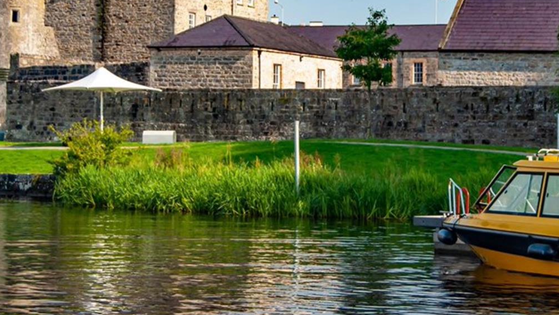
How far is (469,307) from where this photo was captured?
1714 cm

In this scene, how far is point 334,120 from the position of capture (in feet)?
164

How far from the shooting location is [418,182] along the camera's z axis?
3181 centimetres

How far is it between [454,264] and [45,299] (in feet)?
25.0

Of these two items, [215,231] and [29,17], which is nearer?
[215,231]

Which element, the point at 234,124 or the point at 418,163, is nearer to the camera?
the point at 418,163

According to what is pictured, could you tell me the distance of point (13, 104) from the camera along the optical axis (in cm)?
6014

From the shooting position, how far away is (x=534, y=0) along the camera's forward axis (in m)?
59.3

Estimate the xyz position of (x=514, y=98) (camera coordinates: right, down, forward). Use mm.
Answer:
(8835, -2233, 47748)

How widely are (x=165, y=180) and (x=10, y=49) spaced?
119 feet

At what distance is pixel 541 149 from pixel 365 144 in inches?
880

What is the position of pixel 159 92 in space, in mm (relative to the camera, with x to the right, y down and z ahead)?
(-5002, -2703, 53277)

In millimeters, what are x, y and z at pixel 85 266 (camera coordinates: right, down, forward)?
(-3189, 1791, 21205)

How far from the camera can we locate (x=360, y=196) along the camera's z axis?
30964 millimetres

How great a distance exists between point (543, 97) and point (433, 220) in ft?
72.3

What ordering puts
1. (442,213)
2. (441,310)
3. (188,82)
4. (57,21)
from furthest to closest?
(57,21), (188,82), (442,213), (441,310)

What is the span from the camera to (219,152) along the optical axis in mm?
42555

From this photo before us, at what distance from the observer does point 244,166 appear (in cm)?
3464

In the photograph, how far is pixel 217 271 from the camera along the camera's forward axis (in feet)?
67.5

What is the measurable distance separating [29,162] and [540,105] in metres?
18.7

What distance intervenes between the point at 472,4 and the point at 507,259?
4025 cm

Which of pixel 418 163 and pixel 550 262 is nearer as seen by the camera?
pixel 550 262

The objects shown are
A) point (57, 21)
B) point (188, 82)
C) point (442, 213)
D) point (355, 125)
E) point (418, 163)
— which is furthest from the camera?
point (57, 21)
